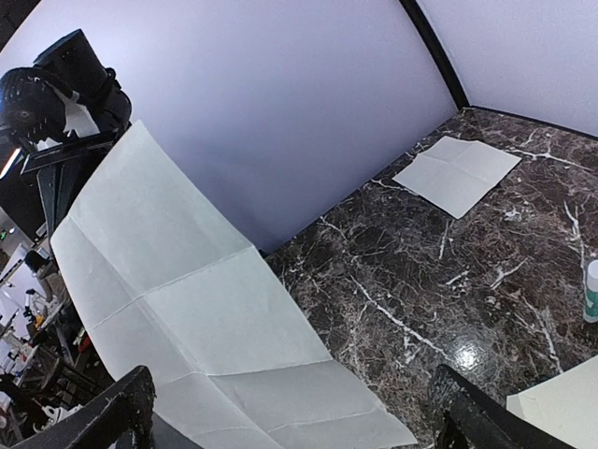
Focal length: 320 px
How far do the arm's fingertips sit from the sheet seen at (200, 308)?
1: 5 cm
2: 9 cm
3: 1 cm
4: 3 cm
-> 2
